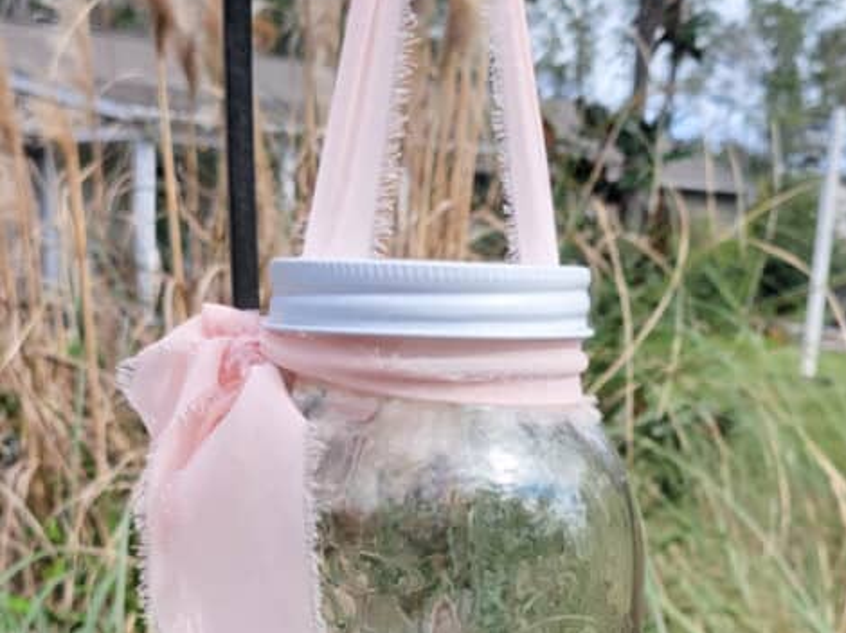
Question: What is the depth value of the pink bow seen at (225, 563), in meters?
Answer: About 0.382 meters from the camera.

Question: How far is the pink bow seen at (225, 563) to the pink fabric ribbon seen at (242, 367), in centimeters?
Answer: Approximately 4.7 centimeters.

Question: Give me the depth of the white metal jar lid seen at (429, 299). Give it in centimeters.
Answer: Around 37.0 centimeters.

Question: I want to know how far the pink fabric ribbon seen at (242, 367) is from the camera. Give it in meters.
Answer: It's roughly 0.398 meters from the lens.

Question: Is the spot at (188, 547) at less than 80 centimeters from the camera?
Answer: Yes

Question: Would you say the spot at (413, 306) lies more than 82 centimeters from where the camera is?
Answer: No

